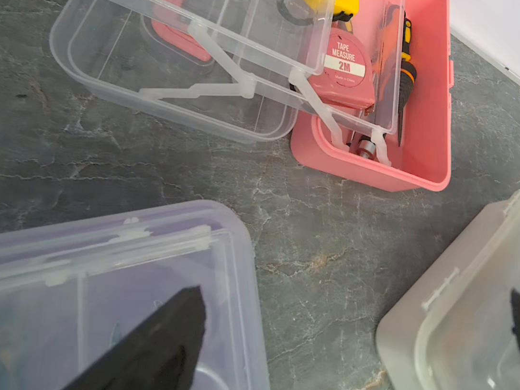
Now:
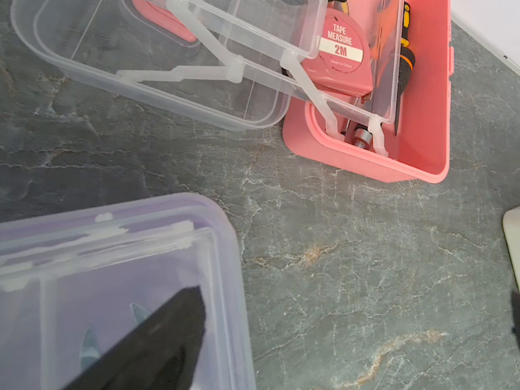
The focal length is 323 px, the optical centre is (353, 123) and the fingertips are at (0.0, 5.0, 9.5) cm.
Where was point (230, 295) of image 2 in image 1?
[245, 297]
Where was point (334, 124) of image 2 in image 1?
[339, 136]
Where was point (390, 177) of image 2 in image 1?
[394, 187]
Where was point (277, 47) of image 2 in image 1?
[286, 65]
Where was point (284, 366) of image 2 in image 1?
[293, 370]
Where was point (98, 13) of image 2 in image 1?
[122, 36]
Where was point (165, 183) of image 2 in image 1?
[181, 194]
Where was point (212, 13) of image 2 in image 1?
[227, 35]
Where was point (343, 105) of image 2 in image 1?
[348, 118]
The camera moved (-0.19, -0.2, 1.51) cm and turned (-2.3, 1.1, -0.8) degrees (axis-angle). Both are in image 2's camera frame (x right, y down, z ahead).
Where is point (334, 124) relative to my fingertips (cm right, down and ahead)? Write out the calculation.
In image 1: (339, 136)
Lens distortion: small
Without the rotation = (339, 136) rotated by (2.3, -1.1, 0.8) degrees = (333, 123)
Parallax in x = 333 - 334 = -1 px, too small to triangulate
Depth by eye ≈ 24.1 cm
Right of the camera = (x - centre x) * depth / focal length = (334 - 353) * 24.1 / 323 = -1.4 cm
Down from the camera = (y - centre y) * depth / focal length = (124 - 123) * 24.1 / 323 = 0.1 cm
From the fingertips = (right, down, depth) - fingertips = (-1.4, 0.1, 24.1) - (0.0, 5.0, 9.5) = (-1.4, -4.9, 14.6) cm
Between the fingers? no
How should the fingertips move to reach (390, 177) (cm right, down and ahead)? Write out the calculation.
In image 1: (394, 187)
Lens distortion: small
Without the rotation = (394, 187) rotated by (2.3, -1.1, 0.8) degrees = (387, 174)
Parallax in x = 387 - 390 = -3 px, too small to triangulate
Depth by eye ≈ 32.2 cm
Right of the camera ≈ 3.7 cm
Down from the camera ≈ 5.1 cm
From the fingertips = (right, down, depth) - fingertips = (3.7, 5.1, 32.2) - (0.0, 5.0, 9.5) = (3.7, 0.1, 22.7) cm
Between the fingers? no
